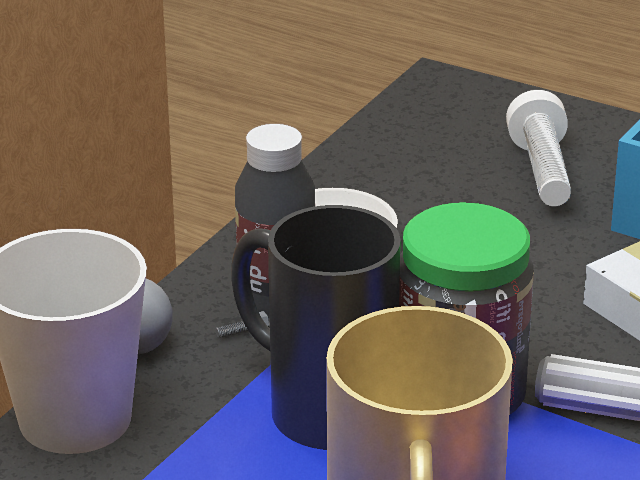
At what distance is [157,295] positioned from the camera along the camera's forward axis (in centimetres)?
107.5

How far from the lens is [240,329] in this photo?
110.3cm

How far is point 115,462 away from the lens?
101.3cm

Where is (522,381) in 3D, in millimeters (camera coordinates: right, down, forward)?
(105, 74, 1034)

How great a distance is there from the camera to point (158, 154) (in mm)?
1562

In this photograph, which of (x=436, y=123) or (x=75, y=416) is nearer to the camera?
(x=75, y=416)

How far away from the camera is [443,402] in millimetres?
980

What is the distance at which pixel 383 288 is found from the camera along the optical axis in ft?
3.211

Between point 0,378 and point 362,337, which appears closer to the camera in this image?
point 362,337

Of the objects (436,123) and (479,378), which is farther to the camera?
(436,123)

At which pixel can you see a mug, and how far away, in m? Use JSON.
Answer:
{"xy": [314, 301], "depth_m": 0.972}

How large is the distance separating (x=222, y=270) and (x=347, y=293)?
0.207 meters

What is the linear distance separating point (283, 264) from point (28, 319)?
126 millimetres

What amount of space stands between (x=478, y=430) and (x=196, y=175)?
1.884 metres

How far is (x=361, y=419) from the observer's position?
0.897 metres

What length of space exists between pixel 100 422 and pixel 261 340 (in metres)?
0.100

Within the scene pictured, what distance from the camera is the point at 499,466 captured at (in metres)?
0.928

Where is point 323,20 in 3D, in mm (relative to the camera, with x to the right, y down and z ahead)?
(6, -350, 3168)
